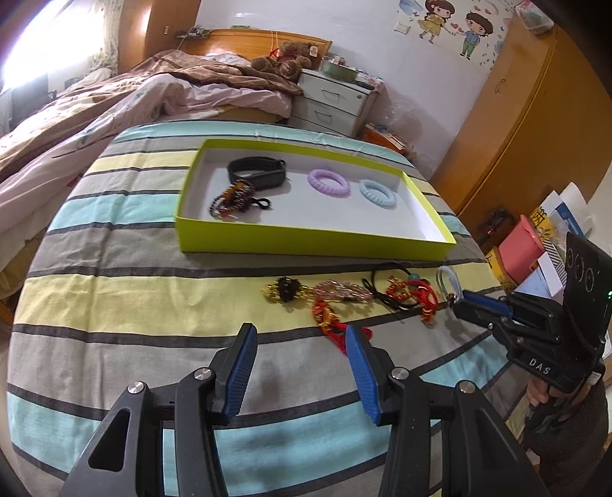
| pixel column 224, row 350 distance from viewpoint (centimetres) | 9.3 |
| pixel column 433, row 283 observed depth (centimetres) | 22.5 |
| pixel column 248, row 167 camera depth (centimetres) | 25.0 |
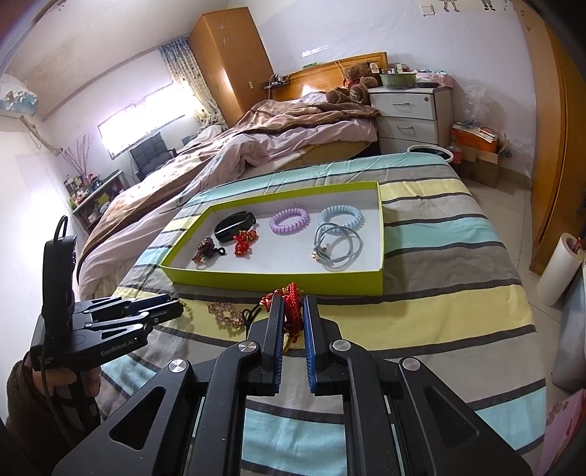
| pixel column 434, row 309 distance from viewpoint (centimetres) | 15.2 |
| pixel column 326, row 148 observed depth (centimetres) | 102.3 |
| pixel column 223, row 101 camera depth (centimetres) | 222.7 |
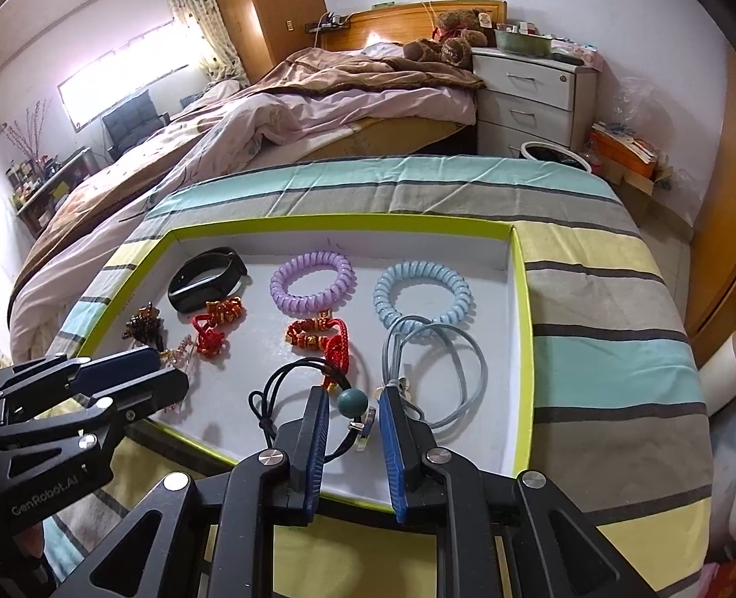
| pixel column 539, row 80 distance from viewpoint (centimetres) | 72.3 |
| pixel column 495, row 198 observed depth (centimetres) | 23.7 |
| pixel column 139, row 383 camera depth (centimetres) | 11.0 |
